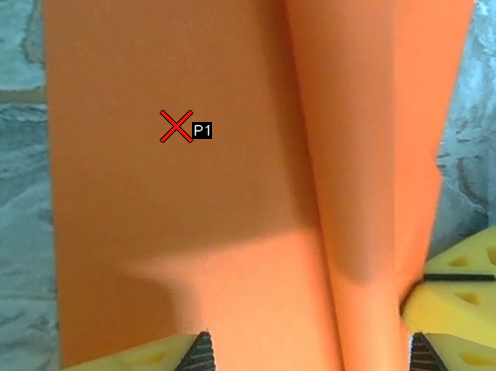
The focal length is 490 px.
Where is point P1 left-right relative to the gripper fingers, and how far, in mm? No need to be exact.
23 mm left
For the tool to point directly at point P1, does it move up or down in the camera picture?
Up
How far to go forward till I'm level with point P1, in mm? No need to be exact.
Approximately 7 mm
